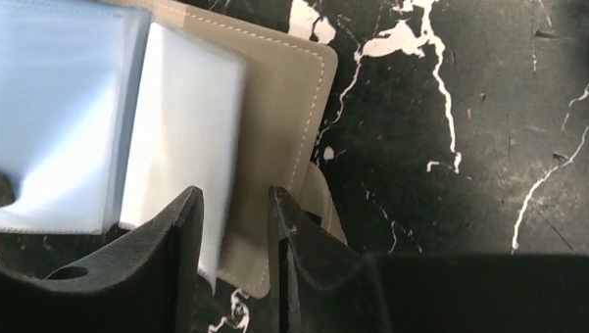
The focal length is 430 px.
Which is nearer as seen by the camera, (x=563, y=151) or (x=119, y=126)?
(x=563, y=151)

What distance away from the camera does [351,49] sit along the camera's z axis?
14.3 cm

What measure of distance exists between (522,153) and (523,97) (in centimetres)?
1.8

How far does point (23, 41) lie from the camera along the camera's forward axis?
0.127m

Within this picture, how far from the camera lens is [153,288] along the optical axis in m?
0.087

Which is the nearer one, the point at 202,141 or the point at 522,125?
the point at 522,125

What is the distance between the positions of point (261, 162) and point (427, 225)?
0.210 feet

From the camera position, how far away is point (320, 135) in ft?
0.513

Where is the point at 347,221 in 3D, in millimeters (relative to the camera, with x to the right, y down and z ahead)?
(19, 21, 165)

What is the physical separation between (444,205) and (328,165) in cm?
4.2

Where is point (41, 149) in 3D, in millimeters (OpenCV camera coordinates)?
(-94, -6, 148)

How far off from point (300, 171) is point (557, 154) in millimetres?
82

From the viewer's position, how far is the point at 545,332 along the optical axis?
0.107 ft

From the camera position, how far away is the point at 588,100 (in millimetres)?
129

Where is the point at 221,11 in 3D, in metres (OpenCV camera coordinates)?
(-0.027, -0.057, 0.152)

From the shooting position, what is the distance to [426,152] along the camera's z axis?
0.147 meters

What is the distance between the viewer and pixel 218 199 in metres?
0.162

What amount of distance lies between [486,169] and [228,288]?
0.385ft

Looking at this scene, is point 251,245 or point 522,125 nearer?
point 522,125

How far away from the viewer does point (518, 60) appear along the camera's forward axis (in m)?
0.131

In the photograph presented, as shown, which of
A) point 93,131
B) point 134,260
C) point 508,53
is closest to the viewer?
point 134,260

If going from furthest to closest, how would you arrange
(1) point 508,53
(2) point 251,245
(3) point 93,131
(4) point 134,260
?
(2) point 251,245, (3) point 93,131, (1) point 508,53, (4) point 134,260
